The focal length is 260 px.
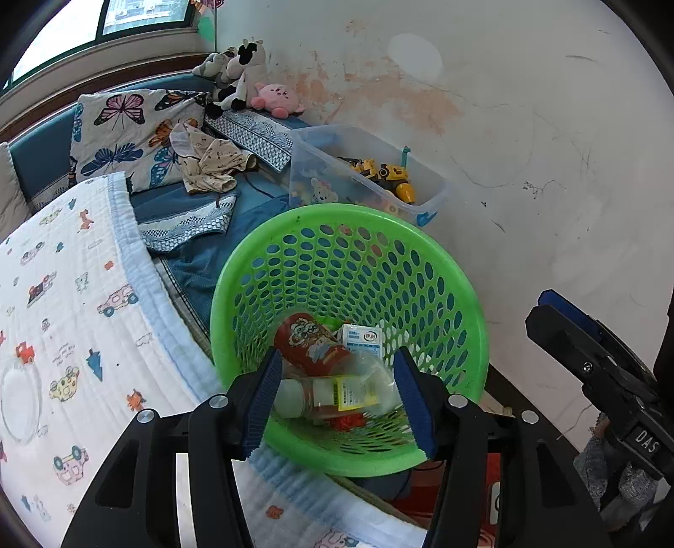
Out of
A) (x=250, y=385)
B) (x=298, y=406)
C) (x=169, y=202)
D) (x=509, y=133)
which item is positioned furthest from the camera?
(x=169, y=202)

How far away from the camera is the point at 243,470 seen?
146mm

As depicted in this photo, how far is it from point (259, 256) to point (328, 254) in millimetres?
106

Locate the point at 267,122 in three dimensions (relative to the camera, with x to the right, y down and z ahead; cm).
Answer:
(-25.7, -61.4, 80.5)

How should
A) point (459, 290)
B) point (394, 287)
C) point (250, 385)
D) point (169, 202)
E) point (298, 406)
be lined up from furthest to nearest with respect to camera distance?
point (169, 202) > point (394, 287) > point (459, 290) > point (298, 406) > point (250, 385)

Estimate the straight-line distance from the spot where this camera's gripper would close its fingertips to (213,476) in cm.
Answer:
9.2

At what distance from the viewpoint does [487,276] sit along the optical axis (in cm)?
78.9

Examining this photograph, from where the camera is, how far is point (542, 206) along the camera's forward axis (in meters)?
0.557

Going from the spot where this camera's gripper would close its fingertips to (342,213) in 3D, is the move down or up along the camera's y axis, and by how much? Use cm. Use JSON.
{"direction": "up", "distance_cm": 11.8}

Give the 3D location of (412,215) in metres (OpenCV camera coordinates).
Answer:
(0.181, -0.170, 0.581)

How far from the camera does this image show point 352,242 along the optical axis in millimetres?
320

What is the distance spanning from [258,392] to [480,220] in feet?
2.746

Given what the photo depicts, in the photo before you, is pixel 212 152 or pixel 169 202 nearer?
pixel 169 202

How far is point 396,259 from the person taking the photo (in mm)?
323

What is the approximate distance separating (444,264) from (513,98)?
0.639 metres

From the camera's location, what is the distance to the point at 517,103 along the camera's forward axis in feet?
1.470

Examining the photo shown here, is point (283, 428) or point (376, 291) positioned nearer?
point (283, 428)

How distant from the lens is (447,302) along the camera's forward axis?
28.9 cm

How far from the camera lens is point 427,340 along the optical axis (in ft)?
1.052

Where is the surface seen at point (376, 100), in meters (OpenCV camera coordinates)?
(0.136, -0.626, 0.704)

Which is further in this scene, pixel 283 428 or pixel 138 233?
pixel 138 233

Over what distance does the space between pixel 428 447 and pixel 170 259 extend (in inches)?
27.25

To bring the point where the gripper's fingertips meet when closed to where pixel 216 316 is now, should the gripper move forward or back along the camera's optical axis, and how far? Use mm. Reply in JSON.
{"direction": "forward", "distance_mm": 58}

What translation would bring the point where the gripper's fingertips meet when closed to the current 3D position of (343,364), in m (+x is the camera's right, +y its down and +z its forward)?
(0.010, 0.060, 0.180)

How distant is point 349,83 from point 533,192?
2.316 ft

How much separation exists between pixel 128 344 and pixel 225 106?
3.506 feet

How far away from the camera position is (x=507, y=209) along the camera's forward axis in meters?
0.641
